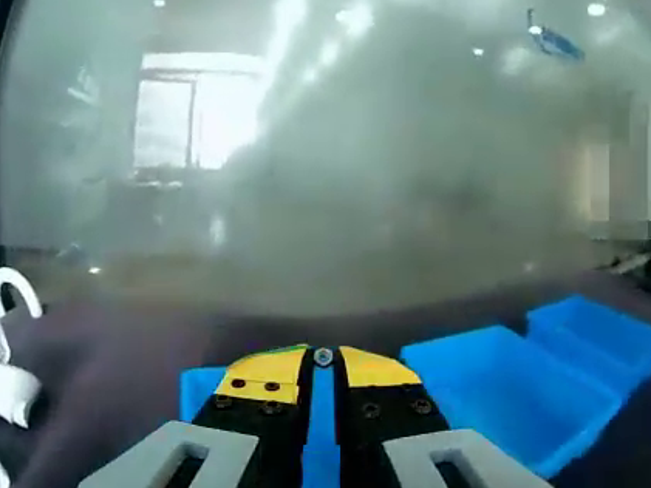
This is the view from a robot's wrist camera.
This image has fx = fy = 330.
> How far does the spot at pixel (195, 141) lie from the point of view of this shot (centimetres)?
36 cm
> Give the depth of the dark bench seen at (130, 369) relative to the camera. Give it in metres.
0.26 m
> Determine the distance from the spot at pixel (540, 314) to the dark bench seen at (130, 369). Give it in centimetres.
43 cm
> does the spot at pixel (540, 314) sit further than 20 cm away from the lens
yes
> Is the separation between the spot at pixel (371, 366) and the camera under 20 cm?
yes
